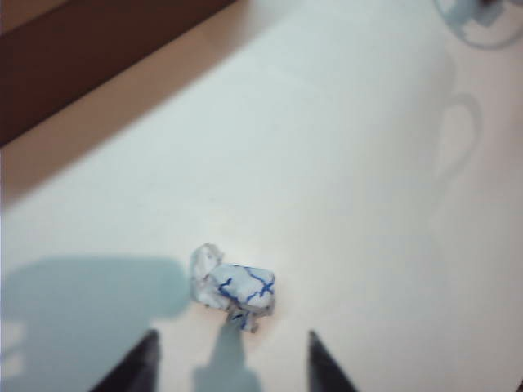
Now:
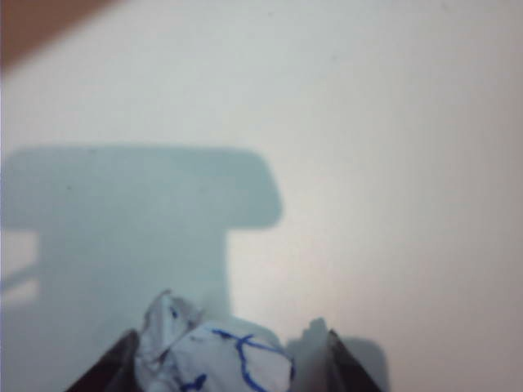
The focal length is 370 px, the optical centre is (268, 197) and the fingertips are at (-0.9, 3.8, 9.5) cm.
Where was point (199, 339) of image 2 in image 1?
[224, 268]
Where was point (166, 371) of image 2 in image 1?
[208, 285]
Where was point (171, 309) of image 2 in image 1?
[207, 254]
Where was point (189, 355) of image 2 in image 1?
[221, 273]
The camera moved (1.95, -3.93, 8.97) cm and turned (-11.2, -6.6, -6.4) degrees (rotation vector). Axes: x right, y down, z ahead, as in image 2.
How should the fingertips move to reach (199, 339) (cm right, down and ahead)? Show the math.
In image 1: (224, 268)
Lens distortion: small
With the camera's turn undone = (224, 268) rotated by (11.2, 6.6, 6.4) degrees = (264, 192)
Shift in y = 192 - 339 = -147 px
Pixels from centre = 192 - 197 = -5 px
Depth = (focal length · move down - pixels from centre · move ahead) / shift = (370 · (-3.93) - (-5) · 8.97) / (-147) = (-1454.1 - (-44.85)) / (-147) = -1409.25 / (-147) = 9.6 cm
Right of the camera = (x - centre x) · depth / focal length = (199 - 268) · 9.6 / 370 = -1.8 cm
Down from the camera = (y - centre y) · depth / focal length = (339 - 197) · 9.6 / 370 = 3.7 cm
Offset = (right, down, depth) - fingertips = (-1.8, 3.7, 9.6) - (-0.9, 3.8, 9.5) = (-0.9, -0.1, 0.1) cm
Between the fingers? yes
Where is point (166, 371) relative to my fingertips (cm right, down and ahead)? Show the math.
In image 1: (208, 285)
Lens distortion: small
With the camera's turn undone = (208, 285) rotated by (11.2, 6.6, 6.4) degrees = (247, 206)
Shift in y = 206 - 371 = -165 px
Pixels from centre = 206 - 197 = 9 px
Depth = (focal length · move down - pixels from centre · move ahead) / shift = (370 · (-3.93) - 9 · 8.97) / (-165) = (-1454.1 - 80.73) / (-165) = -1534.83 / (-165) = 9.3 cm
Right of the camera = (x - centre x) · depth / focal length = (166 - 268) · 9.3 / 370 = -2.6 cm
Down from the camera = (y - centre y) · depth / focal length = (371 - 197) · 9.3 / 370 = 4.4 cm
Offset = (right, down, depth) - fingertips = (-2.6, 4.4, 9.3) - (-0.9, 3.8, 9.5) = (-1.7, 0.6, -0.2) cm
Between the fingers? yes
